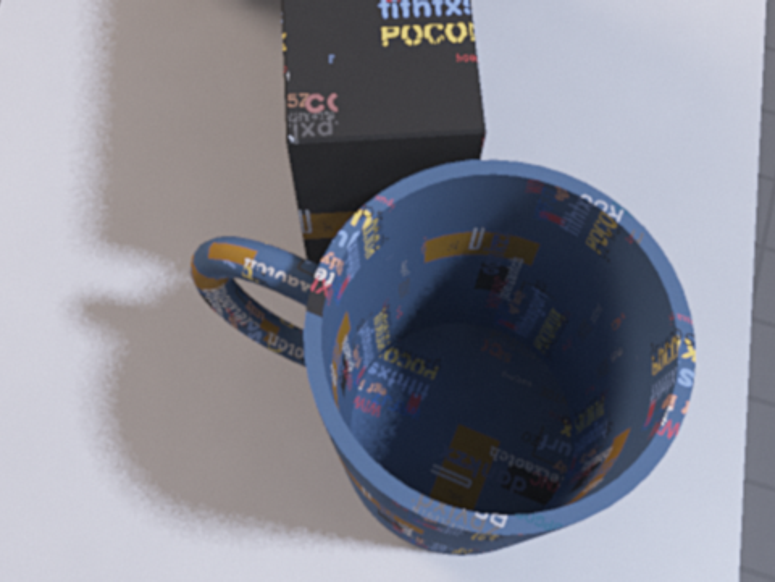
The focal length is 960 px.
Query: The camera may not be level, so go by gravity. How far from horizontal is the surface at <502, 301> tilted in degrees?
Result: 87
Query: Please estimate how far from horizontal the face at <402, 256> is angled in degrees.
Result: 87
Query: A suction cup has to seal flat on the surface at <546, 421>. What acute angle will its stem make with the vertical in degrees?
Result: 0
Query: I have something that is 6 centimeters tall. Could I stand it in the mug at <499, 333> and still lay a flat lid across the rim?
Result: Yes.
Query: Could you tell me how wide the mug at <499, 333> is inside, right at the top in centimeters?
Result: 7
